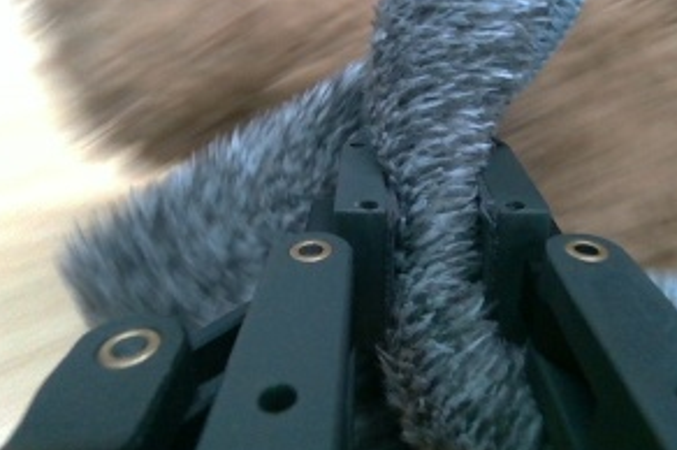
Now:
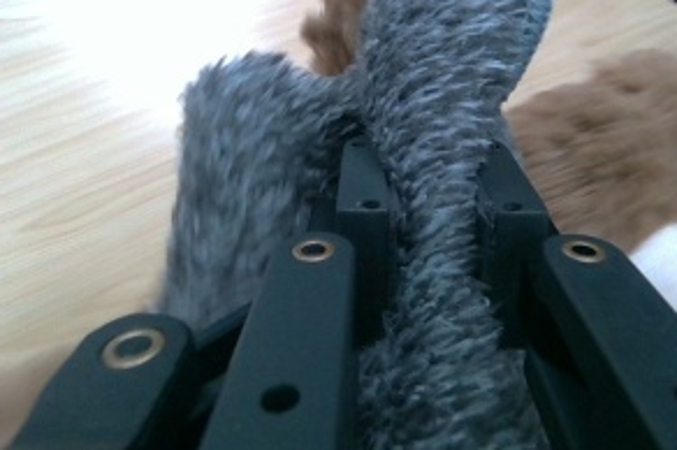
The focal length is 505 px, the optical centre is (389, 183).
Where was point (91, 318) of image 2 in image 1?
hidden
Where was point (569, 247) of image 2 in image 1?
on the gripper
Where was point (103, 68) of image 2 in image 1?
out of view
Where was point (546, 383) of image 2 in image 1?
on the gripper
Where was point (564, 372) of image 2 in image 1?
on the gripper
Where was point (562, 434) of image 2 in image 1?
on the gripper
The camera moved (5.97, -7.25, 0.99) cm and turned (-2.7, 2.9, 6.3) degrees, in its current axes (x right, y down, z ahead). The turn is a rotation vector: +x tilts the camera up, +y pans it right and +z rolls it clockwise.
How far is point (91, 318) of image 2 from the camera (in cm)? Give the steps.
In image 1: hidden, so can't triangulate
Depth by eye ≈ 21.8 cm
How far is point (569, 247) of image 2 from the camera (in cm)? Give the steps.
In image 1: it moves with the camera, so can't triangulate
Depth by eye ≈ 7.7 cm
